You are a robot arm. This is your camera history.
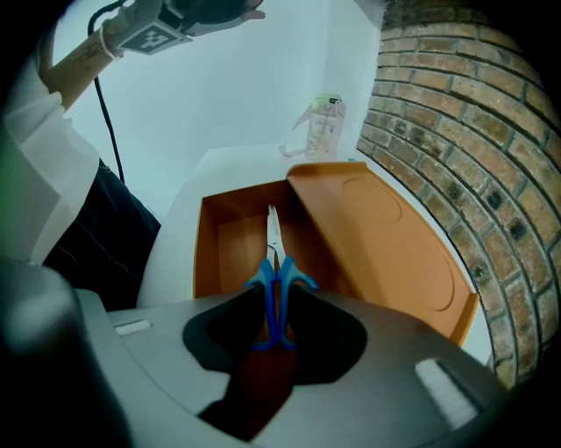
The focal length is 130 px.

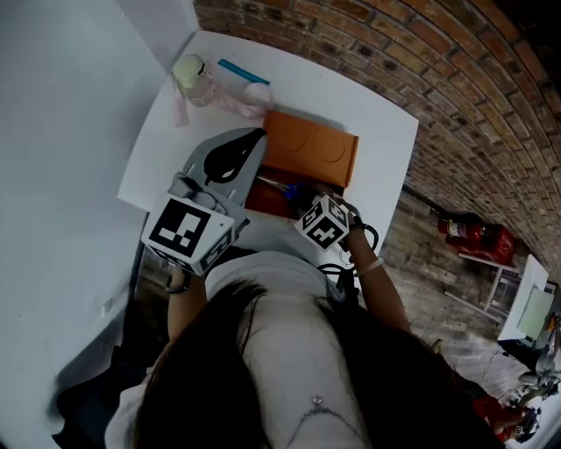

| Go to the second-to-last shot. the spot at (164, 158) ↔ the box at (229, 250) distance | 24.5 in. |
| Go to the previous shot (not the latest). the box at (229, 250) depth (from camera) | 6.5 in. |
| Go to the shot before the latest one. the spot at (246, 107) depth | 14.7 in. |
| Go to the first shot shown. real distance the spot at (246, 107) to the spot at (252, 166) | 10.4 in. |
